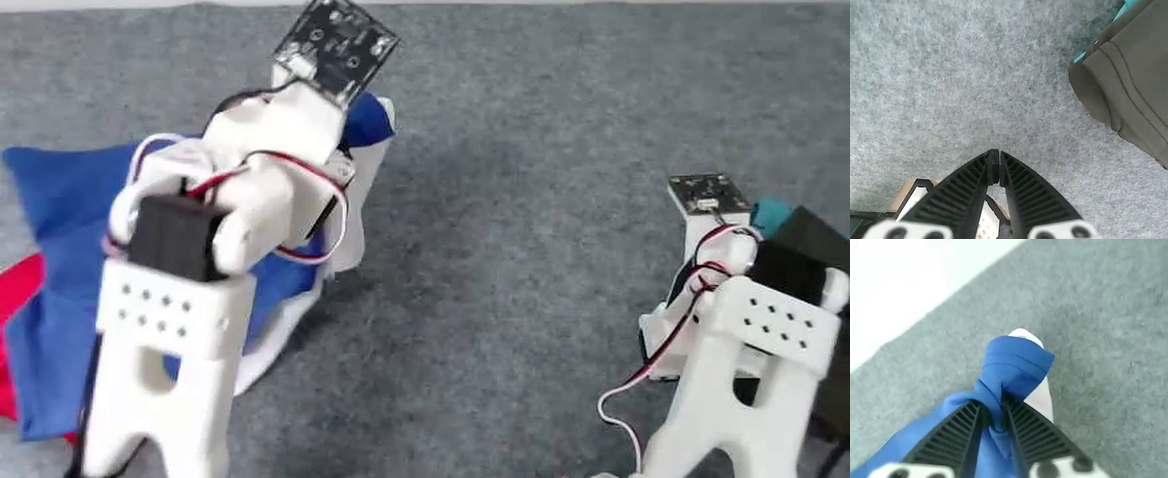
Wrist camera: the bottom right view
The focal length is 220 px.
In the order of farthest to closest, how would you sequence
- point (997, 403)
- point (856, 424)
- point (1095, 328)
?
point (856, 424)
point (1095, 328)
point (997, 403)

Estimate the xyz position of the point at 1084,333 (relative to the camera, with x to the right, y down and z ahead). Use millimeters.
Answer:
(115, -38, 337)

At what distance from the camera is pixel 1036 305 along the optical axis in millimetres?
380

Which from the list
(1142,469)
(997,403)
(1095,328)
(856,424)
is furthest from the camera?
(856,424)

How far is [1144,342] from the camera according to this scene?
1.010 feet

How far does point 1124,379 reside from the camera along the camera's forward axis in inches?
11.72

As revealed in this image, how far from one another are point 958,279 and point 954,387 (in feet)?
0.704

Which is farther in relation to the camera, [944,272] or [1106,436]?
[944,272]

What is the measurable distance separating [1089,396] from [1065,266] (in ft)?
0.753

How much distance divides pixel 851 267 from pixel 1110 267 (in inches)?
16.55

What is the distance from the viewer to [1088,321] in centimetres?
34.2

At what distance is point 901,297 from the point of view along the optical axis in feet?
1.381

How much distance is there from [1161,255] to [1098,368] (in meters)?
0.211

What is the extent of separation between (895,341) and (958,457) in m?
0.424

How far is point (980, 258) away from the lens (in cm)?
43.6

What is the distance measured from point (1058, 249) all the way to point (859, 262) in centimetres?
33.9

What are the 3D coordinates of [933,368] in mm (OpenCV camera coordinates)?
(-132, 16, 395)

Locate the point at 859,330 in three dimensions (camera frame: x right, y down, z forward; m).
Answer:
(-0.285, -0.054, 0.429)

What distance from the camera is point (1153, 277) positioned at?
0.338m

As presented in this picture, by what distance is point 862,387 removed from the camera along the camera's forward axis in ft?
1.403

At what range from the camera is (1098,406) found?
29.5cm

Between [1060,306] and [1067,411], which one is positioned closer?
[1067,411]
